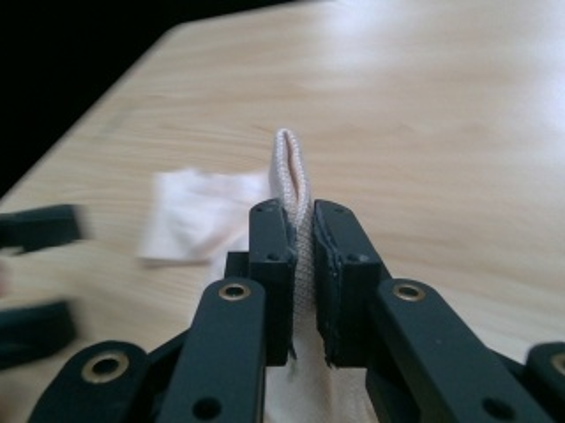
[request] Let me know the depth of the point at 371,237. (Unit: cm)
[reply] 23.1 cm
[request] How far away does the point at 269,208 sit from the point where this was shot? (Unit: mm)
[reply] 98 mm
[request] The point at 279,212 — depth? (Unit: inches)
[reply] 3.8 in
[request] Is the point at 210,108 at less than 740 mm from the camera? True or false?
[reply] true
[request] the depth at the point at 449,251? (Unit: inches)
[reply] 8.2 in
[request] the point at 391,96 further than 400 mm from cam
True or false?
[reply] false
